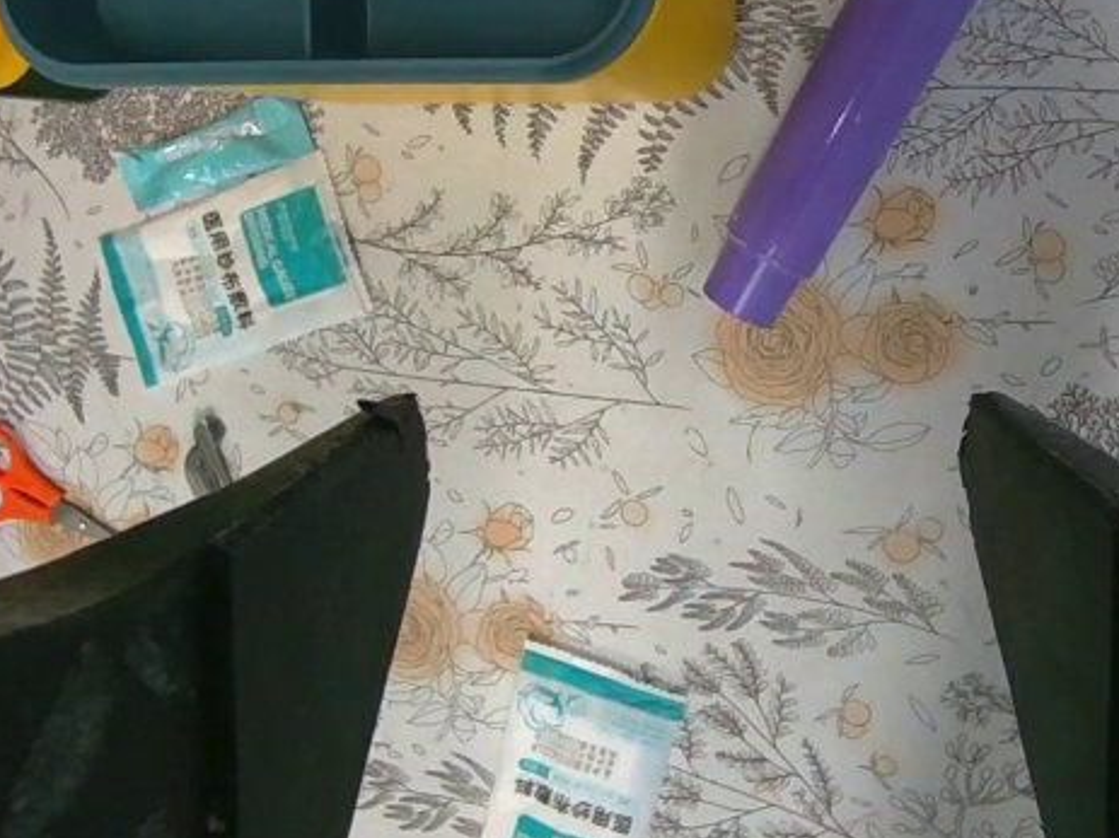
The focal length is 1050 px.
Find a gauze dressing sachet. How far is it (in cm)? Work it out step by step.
Pixel: (593, 728)
Opposite edges: (505, 747), (661, 783)
Span in the image = √((661 − 505)² + (783 − 747)²) = 160 px
Real span ≈ 5.7 cm
Distance from the camera = focal length × real span ÷ span in the image = 1050 × 5.7 ÷ 160 = 37.4 cm
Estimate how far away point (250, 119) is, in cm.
36.6
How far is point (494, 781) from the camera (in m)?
0.378
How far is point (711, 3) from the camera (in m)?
0.282
